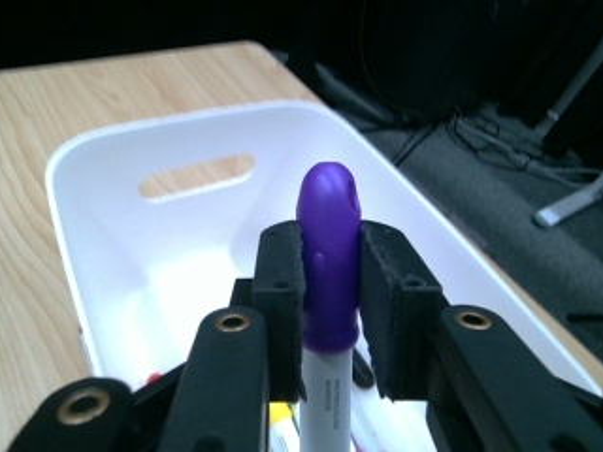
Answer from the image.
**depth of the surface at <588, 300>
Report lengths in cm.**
~133.5 centimeters.

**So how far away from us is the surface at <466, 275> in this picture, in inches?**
~8.9 inches.

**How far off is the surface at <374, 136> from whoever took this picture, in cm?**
~167.3 centimeters.

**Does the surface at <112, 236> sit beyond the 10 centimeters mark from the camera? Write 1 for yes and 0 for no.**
1

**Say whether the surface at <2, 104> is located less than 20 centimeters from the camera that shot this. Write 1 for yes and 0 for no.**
0

